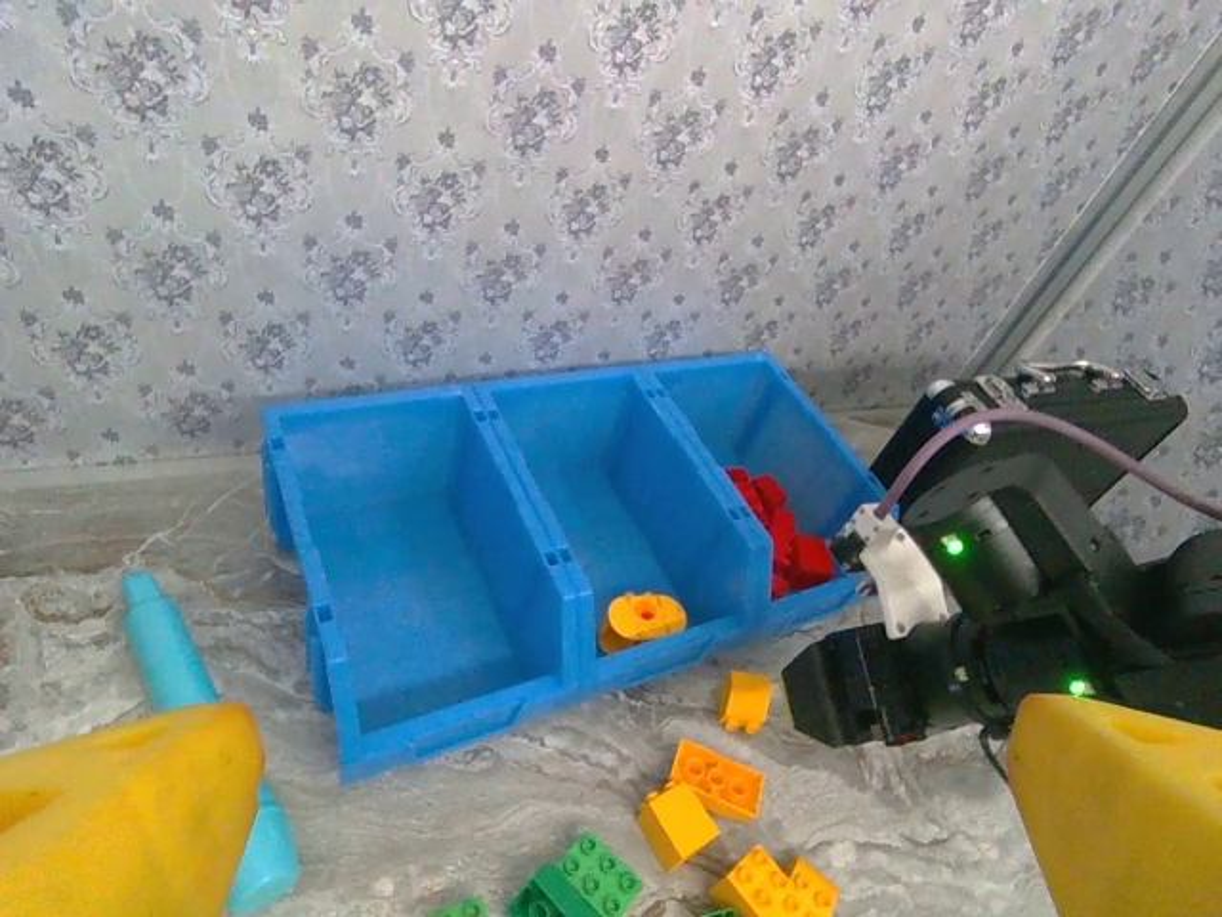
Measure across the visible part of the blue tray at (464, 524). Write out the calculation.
Actual size ≈ 24.6 cm
Opposite edges: (541, 378), (623, 686)
Size in pixels = √((623 − 541)² + (686 − 378)²) = 319 px
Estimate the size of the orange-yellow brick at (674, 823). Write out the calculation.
Actual size ≈ 4.2 cm
Opposite edges: (655, 794), (694, 852)
Size in pixels = √((694 − 655)² + (852 − 794)²) = 70 px
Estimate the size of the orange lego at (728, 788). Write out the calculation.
Actual size ≈ 6.6 cm
Opposite edges: (672, 763), (761, 803)
Size in pixels = √((761 − 672)² + (803 − 763)²) = 98 px
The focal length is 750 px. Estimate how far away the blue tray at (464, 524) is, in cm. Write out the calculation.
Distance from the camera = focal length × actual size / size in pixels = 750 × 24.6 / 319 = 57.8 cm
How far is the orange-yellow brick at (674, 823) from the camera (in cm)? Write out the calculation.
Distance from the camera = focal length × actual size / size in pixels = 750 × 4.2 / 70 = 45.0 cm
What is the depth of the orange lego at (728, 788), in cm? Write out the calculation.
Distance from the camera = focal length × actual size / size in pixels = 750 × 6.6 / 98 = 50.5 cm
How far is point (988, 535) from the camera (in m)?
0.335
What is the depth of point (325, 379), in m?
0.611
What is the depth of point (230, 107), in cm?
44.3
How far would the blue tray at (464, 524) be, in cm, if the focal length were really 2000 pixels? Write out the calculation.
Distance from the camera = focal length × actual size / size in pixels = 2000 × 24.6 / 319 = 154.2 cm
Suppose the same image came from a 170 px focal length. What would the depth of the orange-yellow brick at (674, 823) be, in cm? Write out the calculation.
Distance from the camera = focal length × actual size / size in pixels = 170 × 4.2 / 70 = 10.2 cm
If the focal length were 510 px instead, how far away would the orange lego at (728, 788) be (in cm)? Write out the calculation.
Distance from the camera = focal length × actual size / size in pixels = 510 × 6.6 / 98 = 34.3 cm
